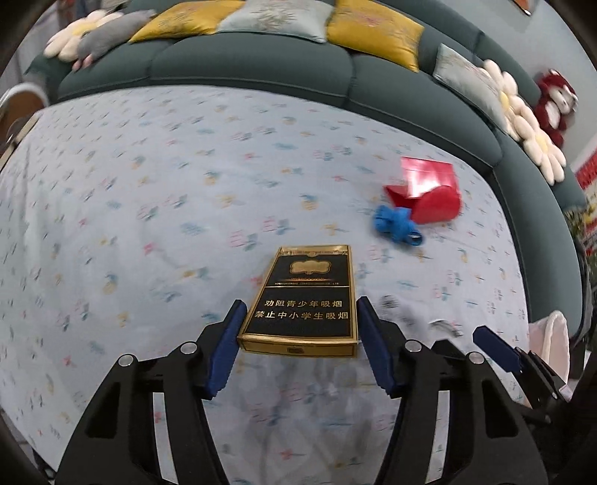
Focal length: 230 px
Query: How far away does the point at 392,76 sit from the point where this was shot? No need to be exact.
Result: 59 cm from the camera.
Query: Any idea how far the point at 387,152 is from the point at 348,347? No need to be exact.
Result: About 27 cm apart.
Query: how far away is the point at 387,152 from the camera in this shot
No need to be exact.
Result: I'd estimate 28 cm.
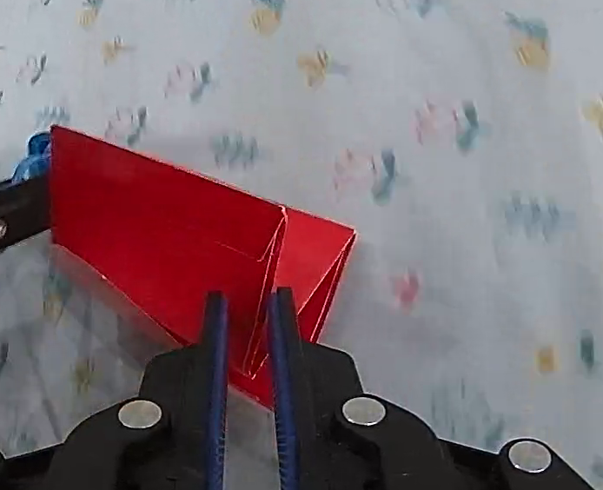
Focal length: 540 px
Query: How far away does the point at 358,176 sit from the point where this was shot? No need to be exact.
Result: 16 cm from the camera.
Query: Any idea how far the point at 476,483 is from the point at 574,56? No need to be exact.
Result: About 13 cm apart.
Query: how far away is the point at 394,275 from the camera in this shot
No need to be exact.
Result: I'd estimate 15 cm.
